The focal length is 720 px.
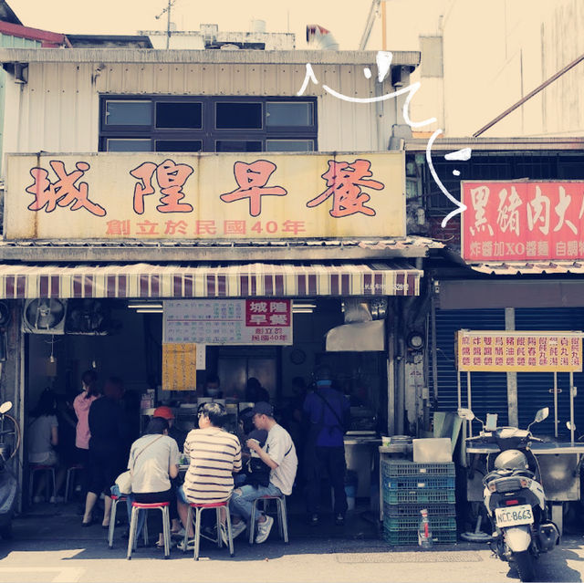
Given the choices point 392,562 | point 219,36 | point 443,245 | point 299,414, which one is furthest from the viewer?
point 219,36

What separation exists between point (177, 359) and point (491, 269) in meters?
4.98

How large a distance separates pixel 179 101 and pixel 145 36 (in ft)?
18.3

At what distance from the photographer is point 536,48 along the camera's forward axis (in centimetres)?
1486

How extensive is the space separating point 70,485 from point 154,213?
4.67 metres

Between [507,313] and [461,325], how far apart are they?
2.45 feet

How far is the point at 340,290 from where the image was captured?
905 cm

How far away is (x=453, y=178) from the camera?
1098cm

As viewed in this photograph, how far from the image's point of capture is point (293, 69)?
37.2ft

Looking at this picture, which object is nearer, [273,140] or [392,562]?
[392,562]

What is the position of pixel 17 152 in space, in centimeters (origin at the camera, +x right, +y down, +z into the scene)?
(-389, -197, 1022)

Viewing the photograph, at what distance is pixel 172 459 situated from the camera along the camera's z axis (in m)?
8.52

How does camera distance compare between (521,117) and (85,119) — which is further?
(521,117)

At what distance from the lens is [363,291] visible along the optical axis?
9.04m

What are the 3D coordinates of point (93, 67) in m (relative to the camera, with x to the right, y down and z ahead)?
(-3.10, -3.50, 11.23)

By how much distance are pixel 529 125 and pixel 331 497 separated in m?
9.46

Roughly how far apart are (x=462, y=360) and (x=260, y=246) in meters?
3.20

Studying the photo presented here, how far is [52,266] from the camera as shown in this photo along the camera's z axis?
31.4 feet

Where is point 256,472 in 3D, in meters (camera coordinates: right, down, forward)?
(-0.44, 2.28, 9.09)

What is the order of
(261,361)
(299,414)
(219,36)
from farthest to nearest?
(219,36), (261,361), (299,414)

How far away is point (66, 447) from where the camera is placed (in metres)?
11.5

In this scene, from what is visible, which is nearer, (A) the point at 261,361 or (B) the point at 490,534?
(B) the point at 490,534

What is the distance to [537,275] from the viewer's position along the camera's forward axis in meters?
10.5
